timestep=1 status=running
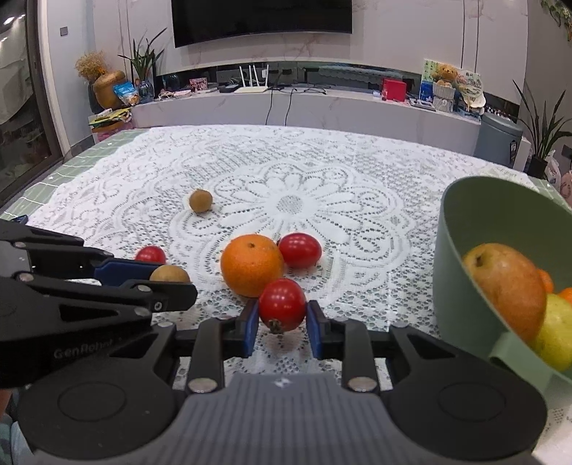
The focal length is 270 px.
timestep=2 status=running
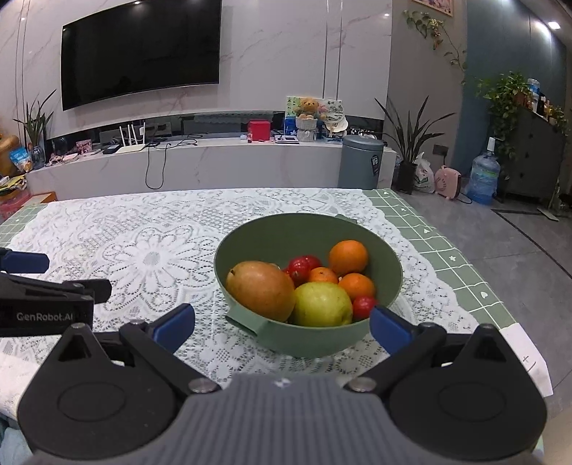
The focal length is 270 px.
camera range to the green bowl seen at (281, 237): 0.365 m
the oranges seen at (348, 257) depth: 0.315 m
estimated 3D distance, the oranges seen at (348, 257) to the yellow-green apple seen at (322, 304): 0.083 m
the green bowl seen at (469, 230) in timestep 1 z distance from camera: 0.198 m
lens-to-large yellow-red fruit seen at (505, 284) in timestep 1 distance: 0.098 m
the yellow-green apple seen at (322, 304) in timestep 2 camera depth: 0.253 m
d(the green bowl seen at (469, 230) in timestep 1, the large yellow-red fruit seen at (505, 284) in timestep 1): 0.116 m
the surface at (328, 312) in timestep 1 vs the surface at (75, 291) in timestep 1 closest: The surface at (75, 291) in timestep 1
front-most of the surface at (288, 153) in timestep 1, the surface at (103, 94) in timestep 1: The surface at (288, 153) in timestep 1
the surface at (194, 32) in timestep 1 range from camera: 1.428 m
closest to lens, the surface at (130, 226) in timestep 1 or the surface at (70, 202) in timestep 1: The surface at (130, 226) in timestep 1
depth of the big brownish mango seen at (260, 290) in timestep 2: 0.237 m
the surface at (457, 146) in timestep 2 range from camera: 2.015 m
